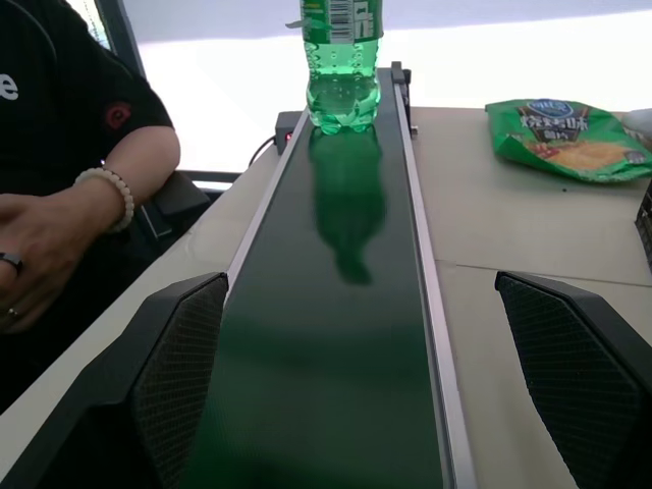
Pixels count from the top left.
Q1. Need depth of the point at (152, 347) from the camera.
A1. 6.4 centimeters

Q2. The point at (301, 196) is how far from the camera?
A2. 24.8 centimeters

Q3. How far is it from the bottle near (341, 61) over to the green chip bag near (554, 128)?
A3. 25.8 centimeters

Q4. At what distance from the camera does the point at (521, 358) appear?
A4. 9.4 centimeters

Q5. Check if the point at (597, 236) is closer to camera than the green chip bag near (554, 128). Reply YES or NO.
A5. YES

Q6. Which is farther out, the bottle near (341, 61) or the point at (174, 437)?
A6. the bottle near (341, 61)

